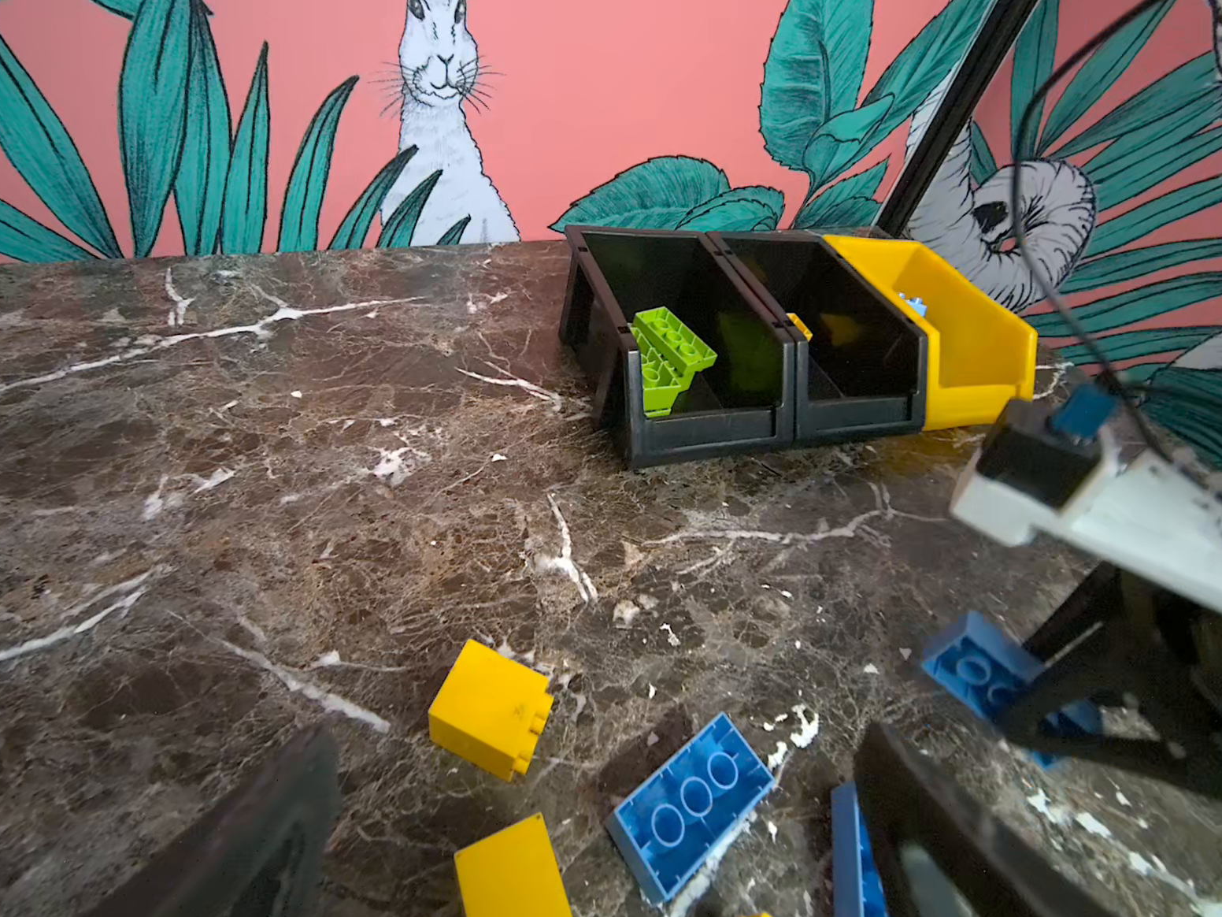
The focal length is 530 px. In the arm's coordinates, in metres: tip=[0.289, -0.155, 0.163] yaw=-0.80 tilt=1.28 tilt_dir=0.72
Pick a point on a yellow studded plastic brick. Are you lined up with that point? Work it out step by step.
Yellow studded plastic brick: at (492, 708)
Spot straight below the gripper: (522, 891)
Error right in the image ≈ -0.017 m
Error up in the image ≈ 0.054 m
Image right, in the arm's axes = (cos(yaw), sin(yaw)) = (cos(-0.80), sin(-0.80)) = (0.697, -0.717)
Image up, in the arm's axes = (-sin(yaw), cos(yaw)) = (0.717, 0.697)
Move = error right × image right + error up × image up = -0.017 × (0.697, -0.717) + 0.054 × (0.717, 0.697) = (0.027, 0.050) m
Target = tip + move = (0.289, -0.155) + (0.027, 0.050) = (0.316, -0.105) m
Length of the move = √(0.027² + 0.050²) = 0.057 m
Lined up (within 0.02 m)? 0.057 ≥ 0.02, so no
